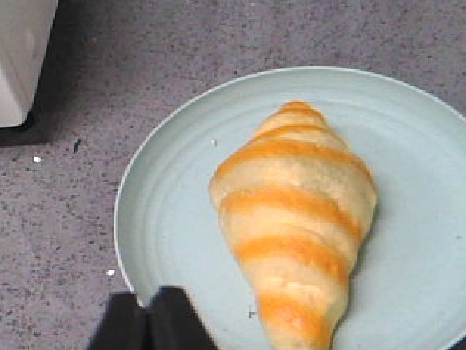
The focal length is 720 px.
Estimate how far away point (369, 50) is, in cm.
47.2
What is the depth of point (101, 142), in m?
0.47
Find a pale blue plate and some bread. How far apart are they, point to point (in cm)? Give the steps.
Pale blue plate: pixel (446, 254), depth ≈ 36.1 cm
Bread: pixel (294, 229), depth ≈ 34.3 cm
Difference across the image ≈ 8.0 cm
Depth difference = 36.1 − 34.3 = 1.8 cm
Total distance = √(difference across the image² + depth difference²) = √(8.0² + 1.8²) = 8.2 cm
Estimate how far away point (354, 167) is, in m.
0.36
